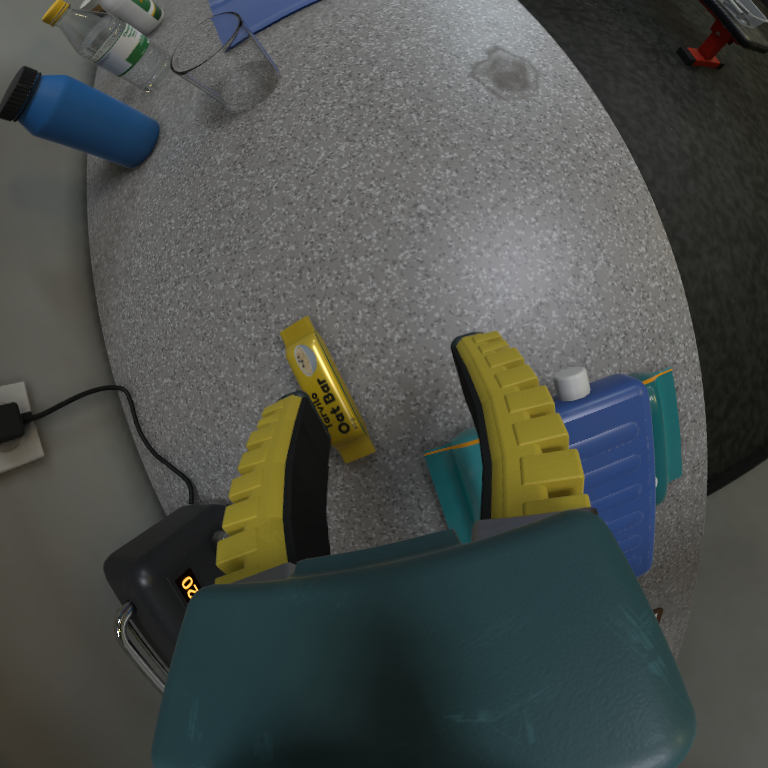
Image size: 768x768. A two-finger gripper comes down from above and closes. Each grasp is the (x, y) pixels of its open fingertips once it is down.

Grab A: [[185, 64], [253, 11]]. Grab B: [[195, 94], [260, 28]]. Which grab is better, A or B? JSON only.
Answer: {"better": "B", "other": "slips"}

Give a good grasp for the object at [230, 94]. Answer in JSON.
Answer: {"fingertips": [[186, 88], [257, 27]]}

